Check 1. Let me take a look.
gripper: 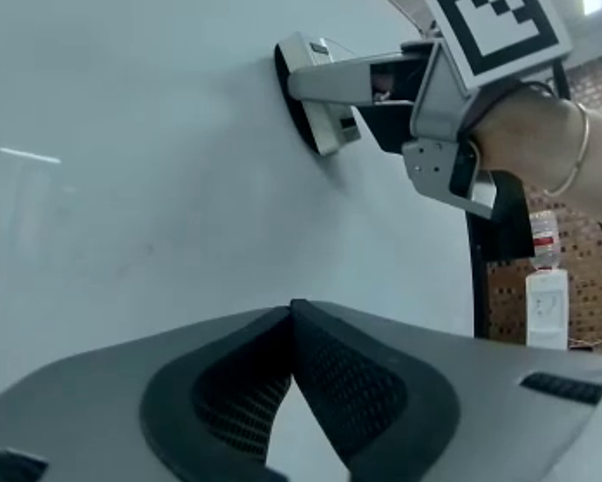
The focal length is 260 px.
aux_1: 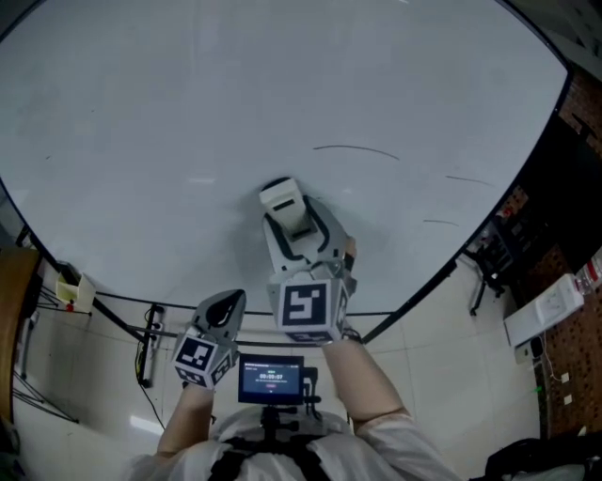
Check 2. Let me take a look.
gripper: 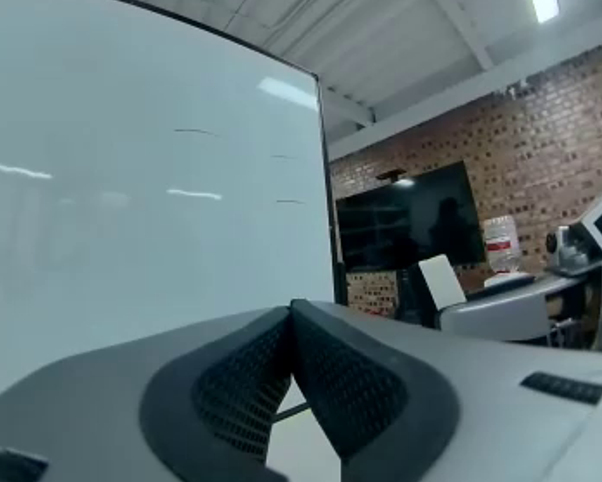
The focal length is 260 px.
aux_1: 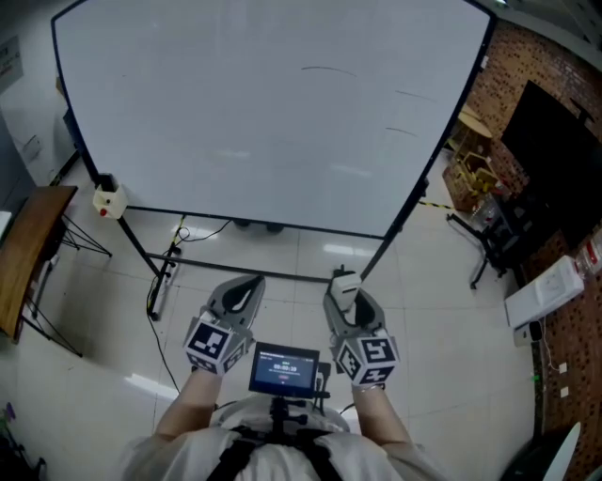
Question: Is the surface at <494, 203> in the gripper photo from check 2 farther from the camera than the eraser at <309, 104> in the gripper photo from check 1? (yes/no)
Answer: Yes

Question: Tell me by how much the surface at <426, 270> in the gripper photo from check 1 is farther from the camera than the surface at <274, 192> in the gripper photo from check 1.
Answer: Approx. 14.0 cm

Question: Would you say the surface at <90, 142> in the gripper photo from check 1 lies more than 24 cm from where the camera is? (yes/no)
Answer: No

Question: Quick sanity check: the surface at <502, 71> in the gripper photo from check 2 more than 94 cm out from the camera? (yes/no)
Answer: Yes

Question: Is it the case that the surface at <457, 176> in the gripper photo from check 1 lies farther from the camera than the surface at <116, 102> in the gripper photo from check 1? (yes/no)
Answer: Yes

